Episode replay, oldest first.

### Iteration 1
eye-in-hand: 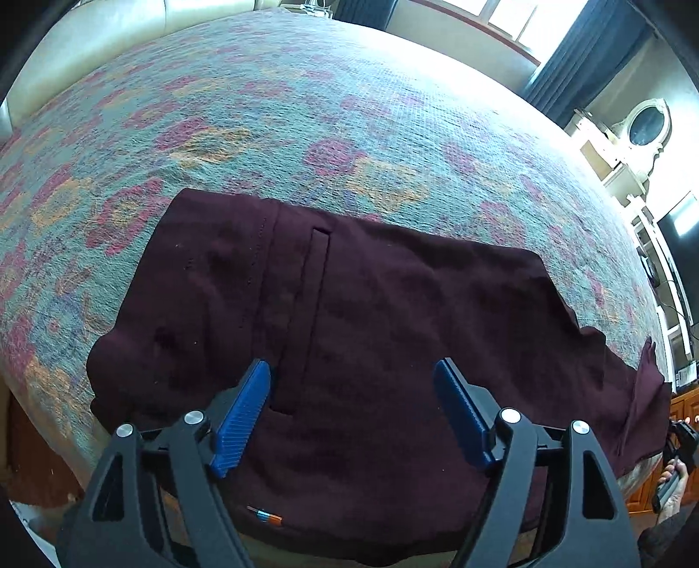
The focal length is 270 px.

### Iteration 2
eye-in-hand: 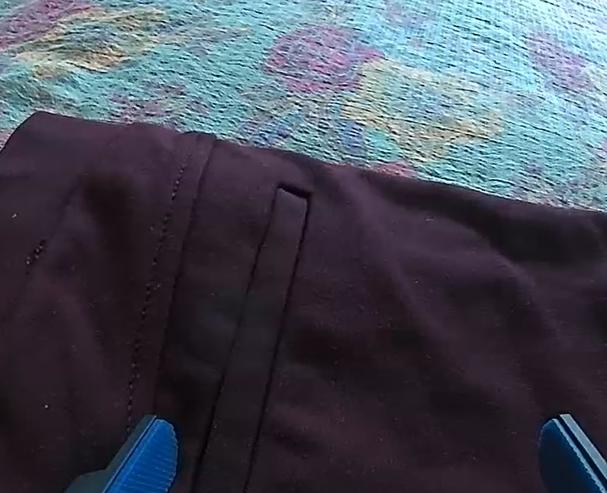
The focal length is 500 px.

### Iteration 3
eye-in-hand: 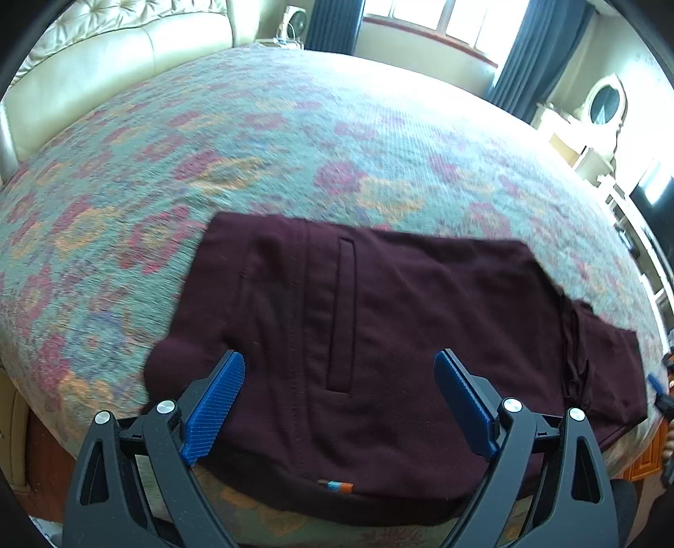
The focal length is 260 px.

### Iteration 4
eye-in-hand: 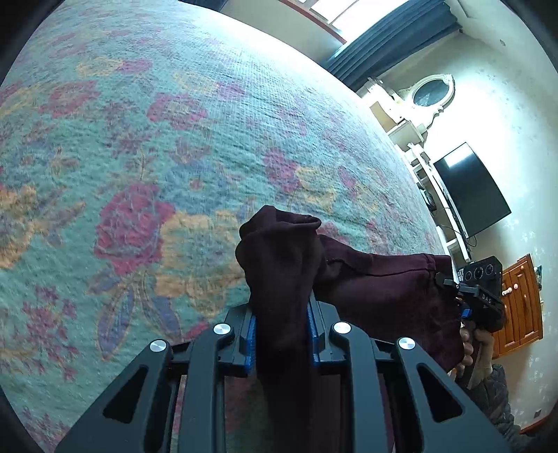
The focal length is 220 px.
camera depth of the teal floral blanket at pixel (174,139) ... 16.0 cm.
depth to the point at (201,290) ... 12.3 cm.
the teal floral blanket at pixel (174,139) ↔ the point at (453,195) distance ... 214.5 cm.
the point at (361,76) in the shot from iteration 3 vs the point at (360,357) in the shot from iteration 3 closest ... The point at (360,357) in the shot from iteration 3.
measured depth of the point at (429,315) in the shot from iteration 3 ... 16.2 cm.
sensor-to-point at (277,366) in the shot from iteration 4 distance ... 9.7 cm.
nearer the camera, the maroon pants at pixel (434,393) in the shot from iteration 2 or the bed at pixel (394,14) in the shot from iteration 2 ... The maroon pants.
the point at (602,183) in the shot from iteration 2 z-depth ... 21.5 cm.
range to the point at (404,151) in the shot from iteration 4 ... 199.3 cm.
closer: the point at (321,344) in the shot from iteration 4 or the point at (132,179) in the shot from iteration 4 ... The point at (321,344) in the shot from iteration 4.
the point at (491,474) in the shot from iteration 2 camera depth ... 11.5 cm.
